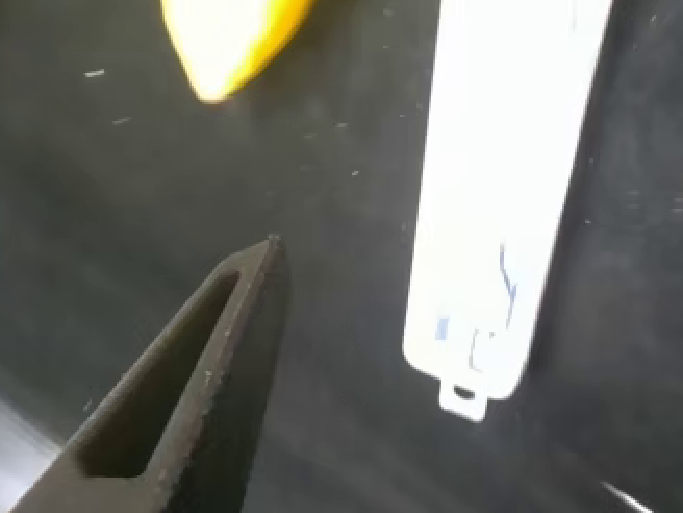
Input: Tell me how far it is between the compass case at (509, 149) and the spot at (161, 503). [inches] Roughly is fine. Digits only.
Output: 5
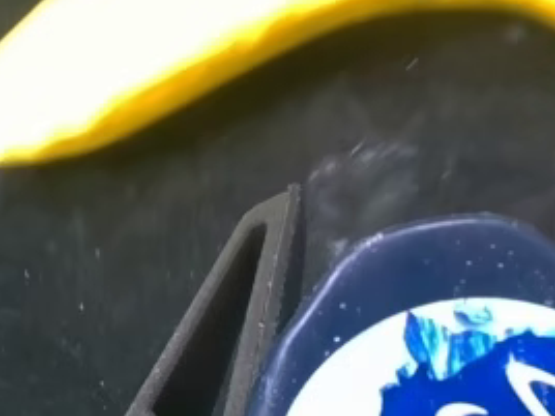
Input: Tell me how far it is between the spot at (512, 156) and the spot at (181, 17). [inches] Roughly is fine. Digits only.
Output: 3
